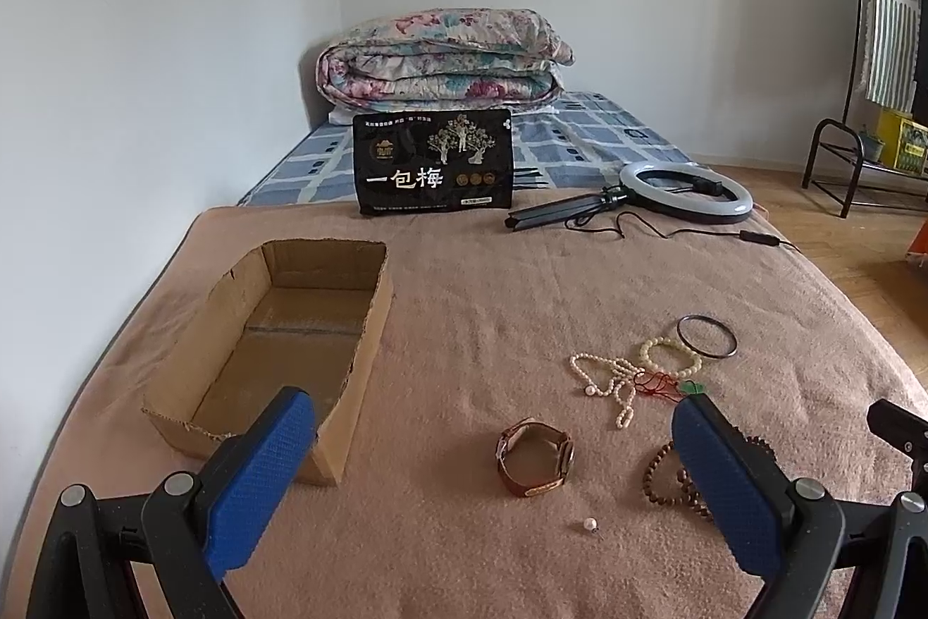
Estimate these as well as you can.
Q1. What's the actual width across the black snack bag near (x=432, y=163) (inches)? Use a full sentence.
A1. The estimated width of the black snack bag near (x=432, y=163) is 5.9 inches.

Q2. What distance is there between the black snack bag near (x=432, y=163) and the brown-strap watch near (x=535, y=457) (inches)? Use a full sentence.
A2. The real-world distance between the black snack bag near (x=432, y=163) and the brown-strap watch near (x=535, y=457) is approximately 17.8 inches.

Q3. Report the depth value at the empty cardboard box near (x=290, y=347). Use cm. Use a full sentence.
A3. The empty cardboard box near (x=290, y=347) has a depth from the camera of 39.6 centimeters.

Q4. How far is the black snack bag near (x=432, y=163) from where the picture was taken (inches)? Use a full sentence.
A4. The black snack bag near (x=432, y=163) lies at roughly 24.6 inches from the camera.

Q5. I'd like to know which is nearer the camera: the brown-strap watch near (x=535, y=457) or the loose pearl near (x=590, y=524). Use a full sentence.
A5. Between the brown-strap watch near (x=535, y=457) and the loose pearl near (x=590, y=524), the lens is nearest to the loose pearl.

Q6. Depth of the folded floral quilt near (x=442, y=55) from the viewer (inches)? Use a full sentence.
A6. Measured from the camera, the folded floral quilt near (x=442, y=55) is 44.8 inches away.

